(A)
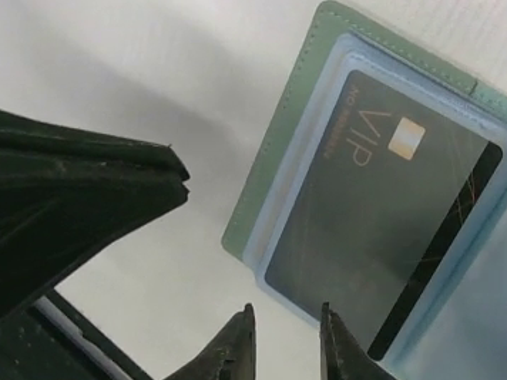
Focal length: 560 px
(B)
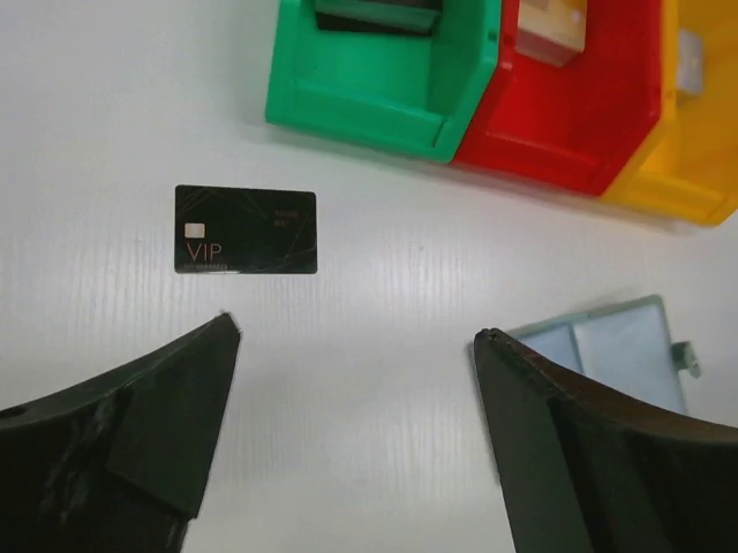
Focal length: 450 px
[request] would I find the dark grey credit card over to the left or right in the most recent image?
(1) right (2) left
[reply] (2) left
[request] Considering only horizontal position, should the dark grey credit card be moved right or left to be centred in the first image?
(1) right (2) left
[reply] (2) left
